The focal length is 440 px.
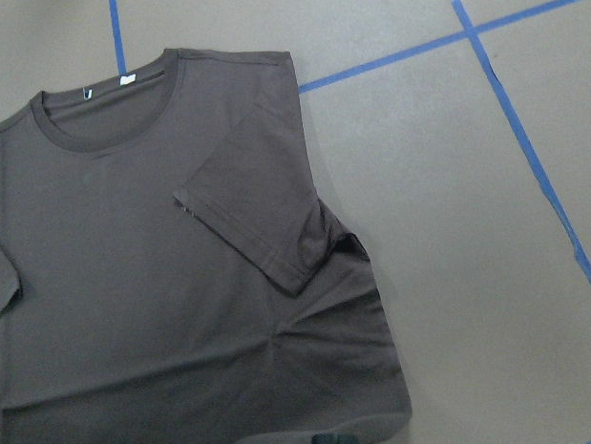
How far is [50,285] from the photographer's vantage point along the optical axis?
1.561ft

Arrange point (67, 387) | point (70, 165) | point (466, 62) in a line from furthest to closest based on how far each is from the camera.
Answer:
point (70, 165) → point (466, 62) → point (67, 387)

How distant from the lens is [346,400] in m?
0.386

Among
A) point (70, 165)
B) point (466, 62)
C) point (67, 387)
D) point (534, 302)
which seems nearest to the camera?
point (534, 302)

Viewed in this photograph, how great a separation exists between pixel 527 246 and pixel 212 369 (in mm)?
311

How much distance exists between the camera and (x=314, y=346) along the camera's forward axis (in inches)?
15.96

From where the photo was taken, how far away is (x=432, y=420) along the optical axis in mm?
369

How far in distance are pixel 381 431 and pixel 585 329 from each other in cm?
19.2

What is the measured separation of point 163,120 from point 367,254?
28.3cm

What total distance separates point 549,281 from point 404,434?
183 millimetres

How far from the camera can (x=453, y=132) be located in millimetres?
445

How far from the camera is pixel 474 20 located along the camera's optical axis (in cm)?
47.9

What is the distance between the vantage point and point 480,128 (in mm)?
441

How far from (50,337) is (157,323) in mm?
119

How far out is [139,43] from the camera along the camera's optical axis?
1.837 ft

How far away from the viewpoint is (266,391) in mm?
401

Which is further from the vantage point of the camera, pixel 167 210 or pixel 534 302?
pixel 167 210

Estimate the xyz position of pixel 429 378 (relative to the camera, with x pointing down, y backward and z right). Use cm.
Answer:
(13.5, -38.0, 11.5)

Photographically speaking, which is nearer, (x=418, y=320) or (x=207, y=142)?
(x=418, y=320)

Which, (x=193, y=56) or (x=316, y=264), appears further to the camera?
(x=193, y=56)

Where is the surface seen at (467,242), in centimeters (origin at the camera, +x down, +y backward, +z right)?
(1.9, -40.9, 16.0)

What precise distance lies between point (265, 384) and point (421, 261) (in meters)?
0.183

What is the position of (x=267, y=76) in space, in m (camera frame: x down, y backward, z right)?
(-0.166, -0.506, -0.032)
